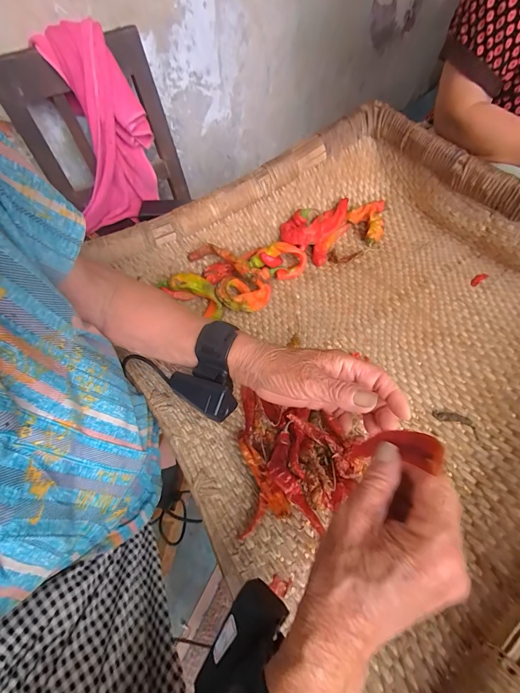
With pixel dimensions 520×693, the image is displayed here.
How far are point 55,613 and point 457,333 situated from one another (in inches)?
21.12

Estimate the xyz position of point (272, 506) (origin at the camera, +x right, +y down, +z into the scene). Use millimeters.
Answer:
(13, 165, 322)

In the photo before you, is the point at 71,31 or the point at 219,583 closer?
the point at 71,31

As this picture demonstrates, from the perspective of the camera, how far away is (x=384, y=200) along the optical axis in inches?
22.16

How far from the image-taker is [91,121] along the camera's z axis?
0.550m

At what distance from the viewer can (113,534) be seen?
0.333 metres

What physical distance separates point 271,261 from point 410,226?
271 millimetres

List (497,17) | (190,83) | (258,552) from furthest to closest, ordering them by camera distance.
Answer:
(190,83) → (497,17) → (258,552)

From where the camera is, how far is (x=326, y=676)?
6.06 inches

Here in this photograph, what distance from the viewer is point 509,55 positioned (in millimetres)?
473

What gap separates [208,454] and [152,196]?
0.574 metres

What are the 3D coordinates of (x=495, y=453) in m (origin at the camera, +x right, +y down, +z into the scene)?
(0.253, 0.115, 0.336)

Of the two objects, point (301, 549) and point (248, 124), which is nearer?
point (301, 549)

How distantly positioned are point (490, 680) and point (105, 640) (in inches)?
11.70

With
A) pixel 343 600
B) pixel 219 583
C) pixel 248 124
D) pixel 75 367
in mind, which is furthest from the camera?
pixel 248 124

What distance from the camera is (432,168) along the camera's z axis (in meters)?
0.495

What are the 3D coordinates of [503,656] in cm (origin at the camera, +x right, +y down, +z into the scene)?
(17.1, 21.8, 21.9)

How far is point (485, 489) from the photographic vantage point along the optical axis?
0.313m

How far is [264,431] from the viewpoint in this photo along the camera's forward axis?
1.205 feet

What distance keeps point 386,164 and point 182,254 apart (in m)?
0.404

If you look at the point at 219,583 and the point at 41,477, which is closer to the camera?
the point at 41,477

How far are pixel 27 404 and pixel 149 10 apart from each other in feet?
2.616

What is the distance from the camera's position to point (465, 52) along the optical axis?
49.5 cm
